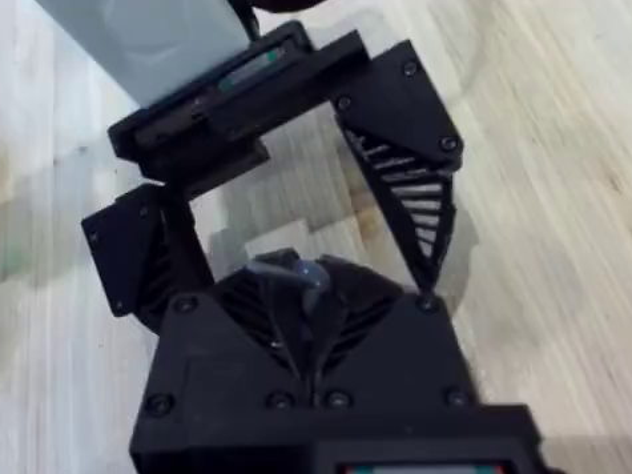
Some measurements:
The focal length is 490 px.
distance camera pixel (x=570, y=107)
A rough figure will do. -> 30 centimetres
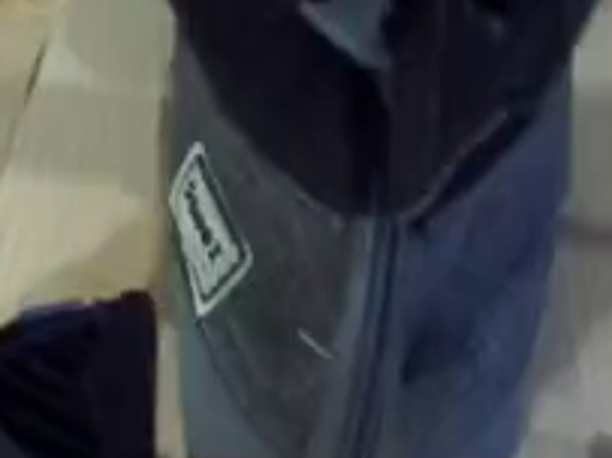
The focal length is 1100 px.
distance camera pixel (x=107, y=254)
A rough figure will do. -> 30 centimetres
